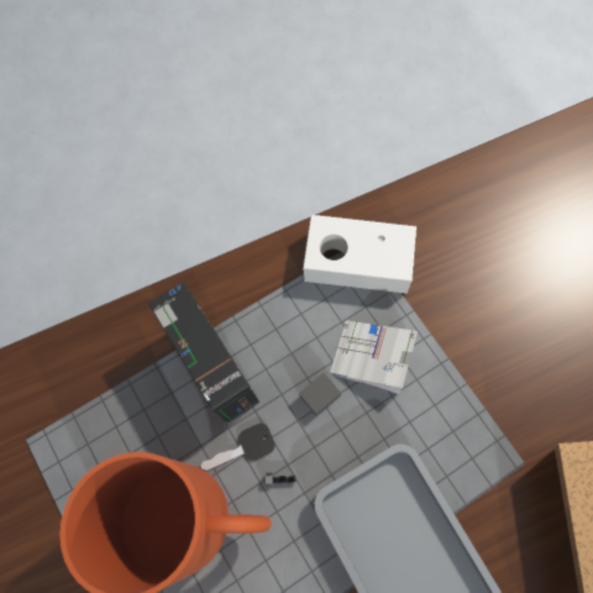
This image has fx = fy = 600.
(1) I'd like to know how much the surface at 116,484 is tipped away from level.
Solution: 90 degrees
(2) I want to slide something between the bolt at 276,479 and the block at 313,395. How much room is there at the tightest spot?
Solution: 0.047 meters
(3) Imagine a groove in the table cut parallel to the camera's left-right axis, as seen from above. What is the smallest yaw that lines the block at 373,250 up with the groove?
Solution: 8 degrees
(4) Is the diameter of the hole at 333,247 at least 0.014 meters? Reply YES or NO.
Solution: YES
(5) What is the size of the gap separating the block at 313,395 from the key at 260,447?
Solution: 0.034 meters
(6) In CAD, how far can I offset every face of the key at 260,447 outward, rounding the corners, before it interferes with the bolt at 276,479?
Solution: 0.013 meters
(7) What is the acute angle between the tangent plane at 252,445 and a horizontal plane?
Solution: 0 degrees
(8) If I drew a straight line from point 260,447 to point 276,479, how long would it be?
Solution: 0.028 meters
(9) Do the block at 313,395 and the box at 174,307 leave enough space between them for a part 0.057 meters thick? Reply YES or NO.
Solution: NO
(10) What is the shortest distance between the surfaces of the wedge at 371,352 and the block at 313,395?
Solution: 0.005 meters
